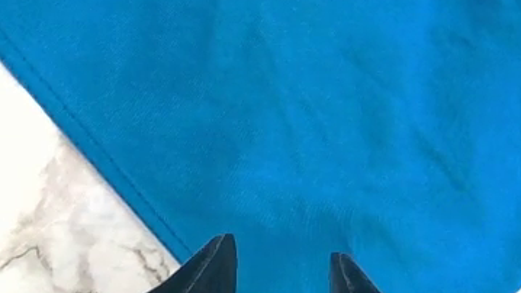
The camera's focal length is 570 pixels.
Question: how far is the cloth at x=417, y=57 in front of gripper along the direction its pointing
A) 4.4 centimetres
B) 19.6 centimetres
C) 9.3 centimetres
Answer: C

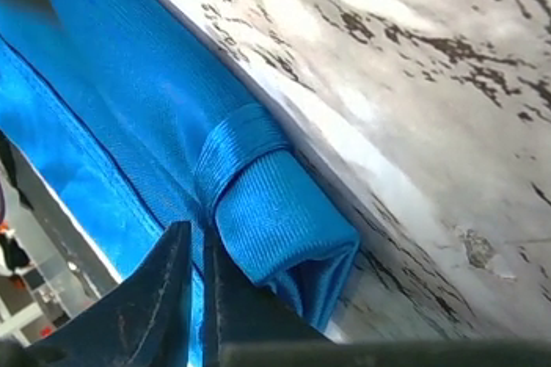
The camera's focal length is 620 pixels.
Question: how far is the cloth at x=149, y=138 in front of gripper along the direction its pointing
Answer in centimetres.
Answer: 0.8 centimetres.

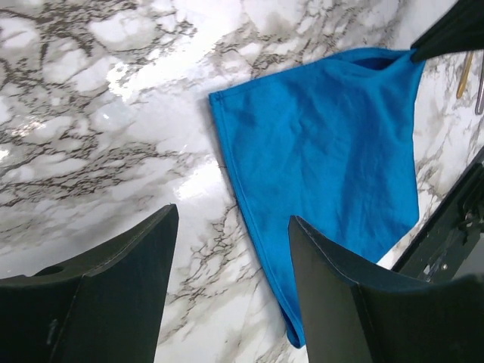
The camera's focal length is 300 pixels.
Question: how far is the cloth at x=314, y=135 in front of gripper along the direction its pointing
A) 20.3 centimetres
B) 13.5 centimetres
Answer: B

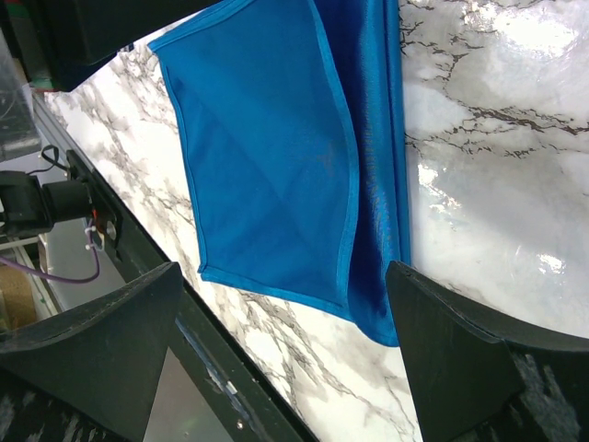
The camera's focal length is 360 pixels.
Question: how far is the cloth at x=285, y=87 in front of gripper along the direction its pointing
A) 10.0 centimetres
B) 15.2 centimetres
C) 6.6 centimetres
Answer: B

